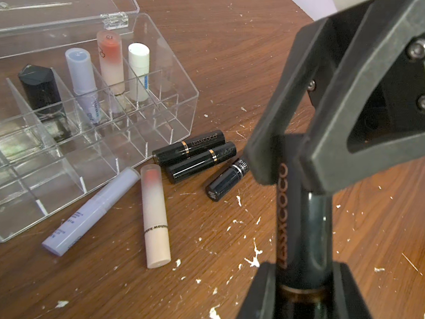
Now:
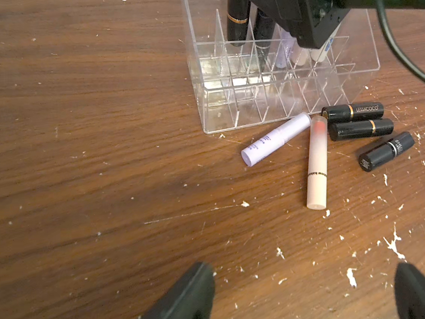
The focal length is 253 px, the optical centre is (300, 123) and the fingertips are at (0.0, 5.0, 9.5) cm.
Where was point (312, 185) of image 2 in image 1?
[150, 243]
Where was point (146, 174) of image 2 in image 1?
out of view
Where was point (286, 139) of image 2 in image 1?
[109, 205]
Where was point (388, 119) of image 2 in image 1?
[231, 142]
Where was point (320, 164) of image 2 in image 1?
[156, 216]
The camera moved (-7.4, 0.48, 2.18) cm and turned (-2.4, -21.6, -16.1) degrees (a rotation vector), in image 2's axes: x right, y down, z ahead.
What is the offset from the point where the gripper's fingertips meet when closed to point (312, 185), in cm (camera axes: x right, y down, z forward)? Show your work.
Same point in image 1: (150, 243)
Lens distortion: small
Corrected for the turn = (150, 243) rotated by (2.4, 21.6, 16.1) degrees = (239, 187)
Parallax in x = 239 - 312 = -73 px
Pixels from centre = 239 - 300 = -61 px
Depth = (focal length * move right - pixels from centre * move ahead) / parallax = (253 * (-7.4) - (-61) * 2.18) / (-73) = (-1872.2 - (-132.98)) / (-73) = -1739.22 / (-73) = 23.8 cm
Right of the camera ~ 1.1 cm
Down from the camera ~ 5.4 cm
From the fingertips = (right, down, depth) - fingertips = (1.1, 5.4, 23.8) - (0.0, 5.0, 9.5) = (1.1, 0.4, 14.3) cm
Between the fingers? no
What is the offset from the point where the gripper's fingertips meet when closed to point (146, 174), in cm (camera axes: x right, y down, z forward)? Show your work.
Same point in image 1: out of view, so can't triangulate
Depth ~ 21.7 cm
Right of the camera ~ -13.2 cm
Down from the camera ~ 4.0 cm
From the fingertips = (right, down, depth) - fingertips = (-13.2, 4.0, 21.7) - (0.0, 5.0, 9.5) = (-13.2, -1.0, 12.2) cm
Between the fingers? no
